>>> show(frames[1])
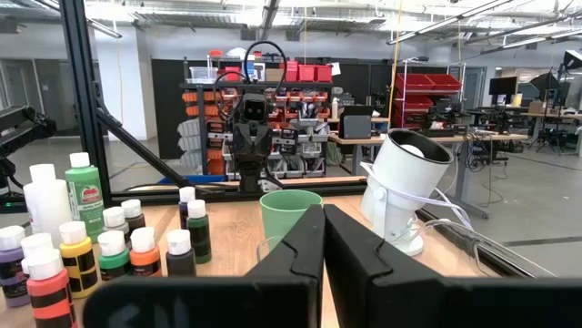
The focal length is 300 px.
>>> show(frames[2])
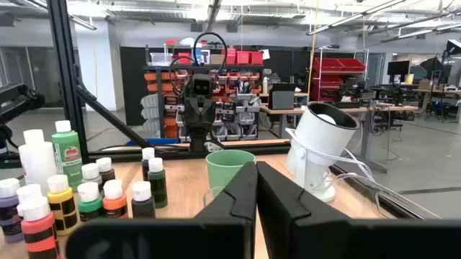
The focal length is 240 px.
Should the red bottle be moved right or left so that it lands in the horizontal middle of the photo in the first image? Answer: right
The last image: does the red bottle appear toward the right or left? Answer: left
